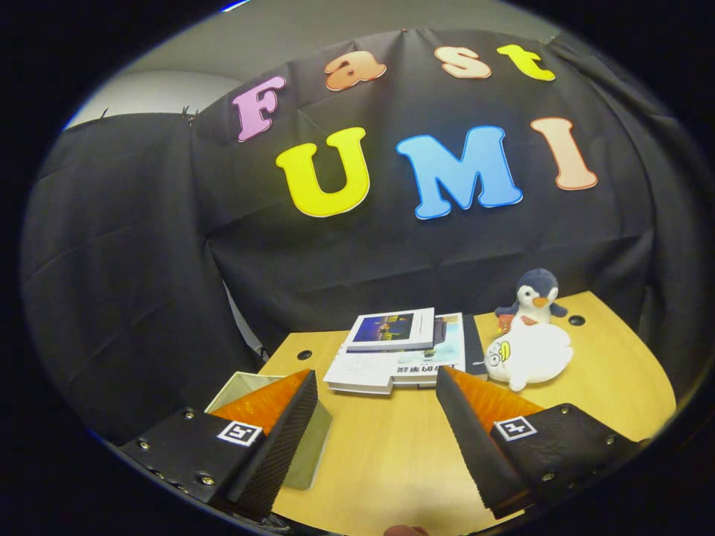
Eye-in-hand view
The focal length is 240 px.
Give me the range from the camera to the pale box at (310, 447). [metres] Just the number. 0.340
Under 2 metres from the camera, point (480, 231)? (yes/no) yes
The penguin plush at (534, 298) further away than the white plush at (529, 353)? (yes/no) yes
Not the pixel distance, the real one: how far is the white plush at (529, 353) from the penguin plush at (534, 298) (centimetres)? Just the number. 14.4
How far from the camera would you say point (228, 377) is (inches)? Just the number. 36.5
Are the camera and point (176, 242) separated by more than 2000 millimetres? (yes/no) no
